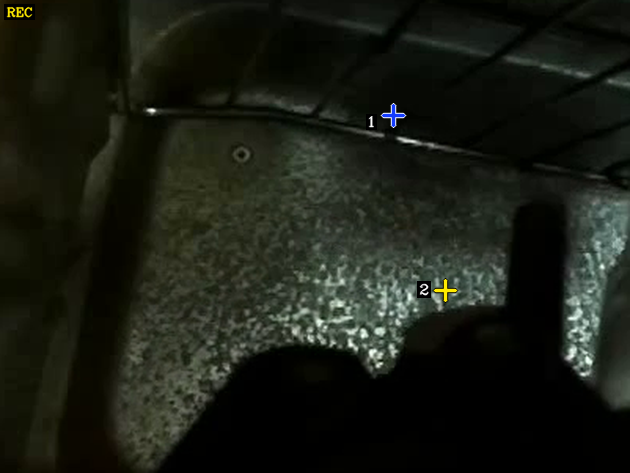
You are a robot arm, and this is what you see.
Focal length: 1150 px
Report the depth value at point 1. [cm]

Looks like 30 cm.

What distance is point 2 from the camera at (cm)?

The camera is 32 cm from point 2.

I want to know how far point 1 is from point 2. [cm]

That's roughly 5 cm.

